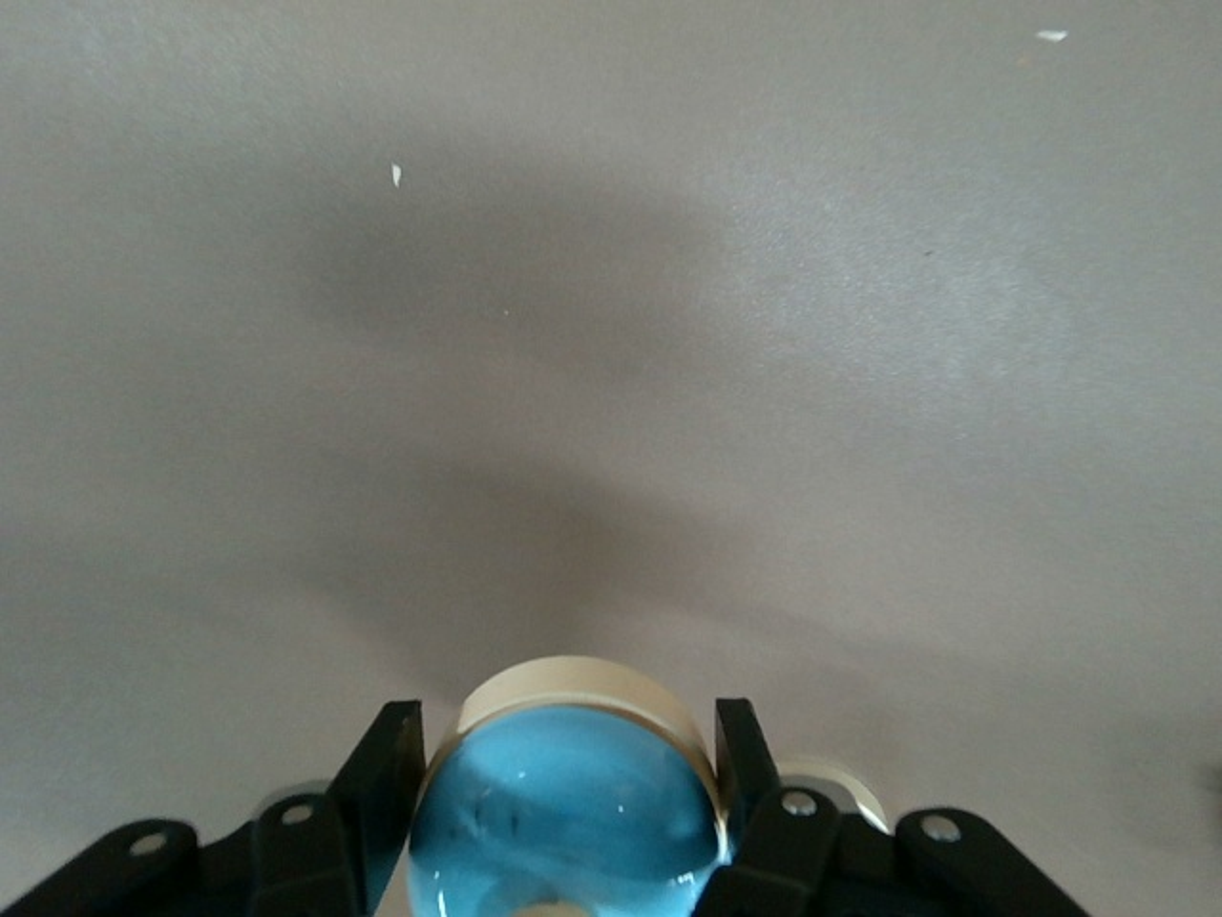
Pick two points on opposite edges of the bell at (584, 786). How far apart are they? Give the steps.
Actual span ≈ 5.2 cm
Endpoints: (422, 786), (716, 786)
Span in pixels = 716 - 422 = 294 px
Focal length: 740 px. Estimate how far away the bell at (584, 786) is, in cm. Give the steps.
Distance from the camera = focal length * actual span / span in pixels = 740 * 5.2 / 294 = 13.1 cm
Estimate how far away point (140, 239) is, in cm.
20.4
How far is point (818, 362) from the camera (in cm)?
19.9
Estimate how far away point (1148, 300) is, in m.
0.189
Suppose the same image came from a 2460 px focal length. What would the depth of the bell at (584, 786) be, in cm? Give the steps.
Distance from the camera = focal length * actual span / span in pixels = 2460 * 5.2 / 294 = 43.5 cm
